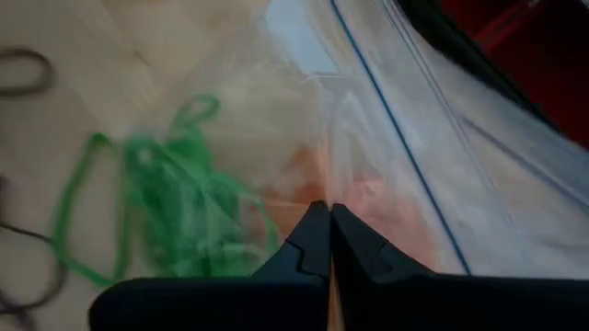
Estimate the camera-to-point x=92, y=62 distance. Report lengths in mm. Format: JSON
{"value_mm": 177}
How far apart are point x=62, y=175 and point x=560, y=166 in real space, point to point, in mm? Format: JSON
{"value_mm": 347}
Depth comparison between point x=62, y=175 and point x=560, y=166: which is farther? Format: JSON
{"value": "point x=560, y=166"}
